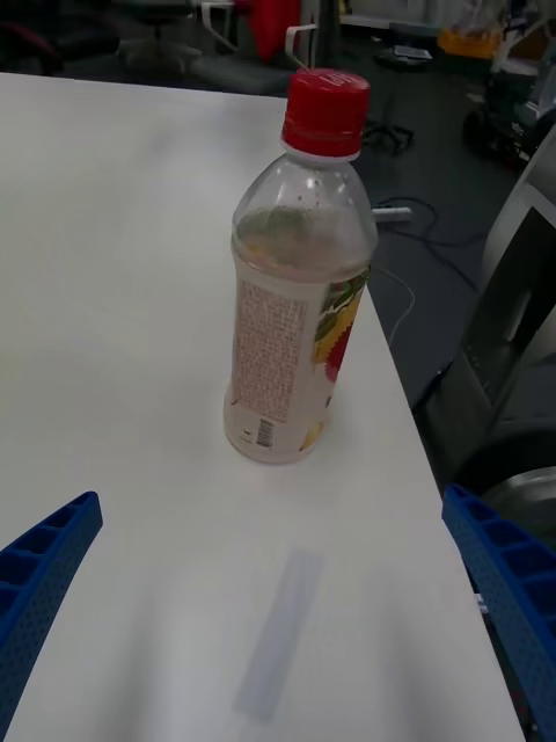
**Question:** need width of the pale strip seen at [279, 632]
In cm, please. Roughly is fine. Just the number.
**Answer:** 2

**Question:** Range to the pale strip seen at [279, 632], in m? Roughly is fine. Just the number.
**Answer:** 0.23

